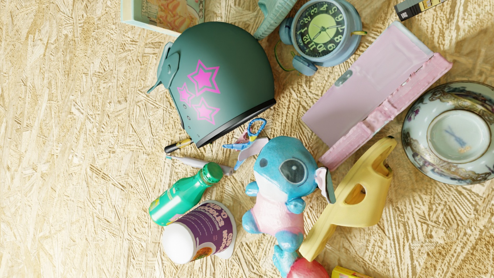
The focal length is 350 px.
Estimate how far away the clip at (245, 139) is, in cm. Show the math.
Edges: (235, 150), (256, 136)
True size ≈ 5.3 cm
Size in the image = √((256 − 235)² + (150 − 136)²) = 25 px
Depth = focal length × true size / size in the image = 350 × 5.3 / 25 = 74.2 cm
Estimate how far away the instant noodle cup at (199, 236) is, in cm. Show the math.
Edges: (162, 233), (236, 233)
True size ≈ 15.5 cm
Size in the image = 236 − 162 = 74 px
Depth = focal length × true size / size in the image = 350 × 15.5 / 74 = 73.3 cm
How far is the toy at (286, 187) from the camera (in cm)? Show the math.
Edges: (286, 136), (286, 251)
True size ≈ 19.8 cm
Size in the image = 251 − 136 = 115 px
Depth = focal length × true size / size in the image = 350 × 19.8 / 115 = 60.3 cm
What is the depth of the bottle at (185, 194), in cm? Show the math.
Edges: (151, 219), (220, 167)
True size ≈ 19.0 cm
Size in the image = √((220 − 151)² + (219 − 167)²) = 86 px
Depth = focal length × true size / size in the image = 350 × 19.0 / 86 = 77.3 cm
